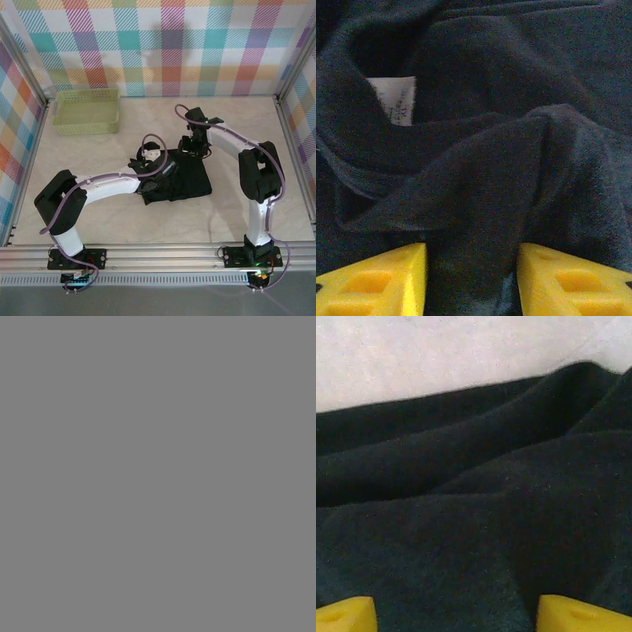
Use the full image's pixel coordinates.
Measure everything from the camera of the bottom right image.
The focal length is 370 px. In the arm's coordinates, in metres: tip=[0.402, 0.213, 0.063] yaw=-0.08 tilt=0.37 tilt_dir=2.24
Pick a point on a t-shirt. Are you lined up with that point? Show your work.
T-shirt: pixel (435, 523)
Going straight down, the gripper lands at: (463, 598)
Offset right in the picture ≈ -0.009 m
Offset up in the picture ≈ 0.019 m
Picture right, in the arm's axes = (cos(yaw), sin(yaw)) = (cos(-0.08), sin(-0.08)) = (0.997, -0.080)
Picture up, in the arm's axes = (-sin(yaw), cos(yaw)) = (0.080, 0.997)
Move = offset right × picture right + offset up × picture up = -0.009 × (0.997, -0.080) + 0.019 × (0.080, 0.997) = (-0.007, 0.020) m
New position = tip + move = (0.402, 0.213) + (-0.007, 0.020) = (0.395, 0.233) m
Distance to move = √((-0.007)² + 0.020²) = 0.021 m
Lined up (within 0.02 m)? 0.021 ≥ 0.02, so no
